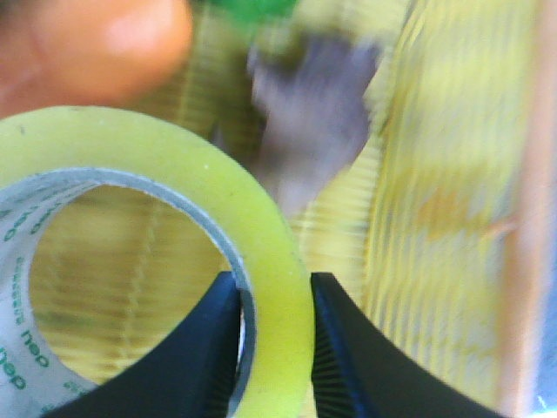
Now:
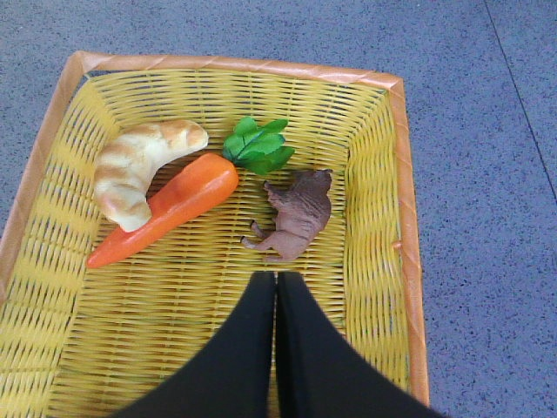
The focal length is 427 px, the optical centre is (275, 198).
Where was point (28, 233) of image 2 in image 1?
out of view
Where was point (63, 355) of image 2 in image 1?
out of view
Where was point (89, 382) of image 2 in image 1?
out of view
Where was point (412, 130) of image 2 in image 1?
out of view
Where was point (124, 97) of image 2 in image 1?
out of view
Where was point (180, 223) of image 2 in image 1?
hidden
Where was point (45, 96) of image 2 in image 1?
out of view
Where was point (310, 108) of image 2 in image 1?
out of view
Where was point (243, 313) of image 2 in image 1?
on the gripper
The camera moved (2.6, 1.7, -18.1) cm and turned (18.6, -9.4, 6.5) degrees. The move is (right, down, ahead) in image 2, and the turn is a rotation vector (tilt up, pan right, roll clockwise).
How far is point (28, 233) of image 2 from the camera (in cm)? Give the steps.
Match in image 1: out of view, so can't triangulate
Estimated depth: about 30.7 cm
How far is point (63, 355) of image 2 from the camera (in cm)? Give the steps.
Match in image 1: out of view, so can't triangulate
Estimated depth: about 32.6 cm
